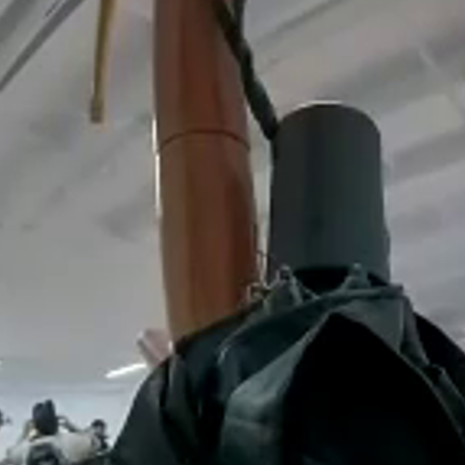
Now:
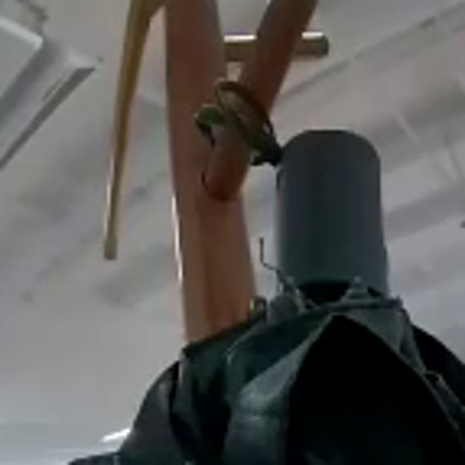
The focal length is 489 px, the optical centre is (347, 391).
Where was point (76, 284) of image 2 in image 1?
[79, 214]
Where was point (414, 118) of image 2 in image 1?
[434, 49]
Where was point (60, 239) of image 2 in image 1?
[62, 165]
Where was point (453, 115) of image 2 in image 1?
out of view
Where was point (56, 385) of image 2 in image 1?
[58, 317]
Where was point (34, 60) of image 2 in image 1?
out of view
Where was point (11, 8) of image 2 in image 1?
out of view
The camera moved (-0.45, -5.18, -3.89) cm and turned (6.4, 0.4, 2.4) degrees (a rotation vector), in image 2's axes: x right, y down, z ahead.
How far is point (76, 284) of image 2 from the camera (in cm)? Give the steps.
In image 1: (79, 214)
Lens distortion: too large to triangulate
Estimated depth ≈ 400.9 cm
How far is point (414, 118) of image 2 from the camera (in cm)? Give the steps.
In image 1: (434, 49)
Lens distortion: too large to triangulate
Estimated depth ≈ 313.9 cm
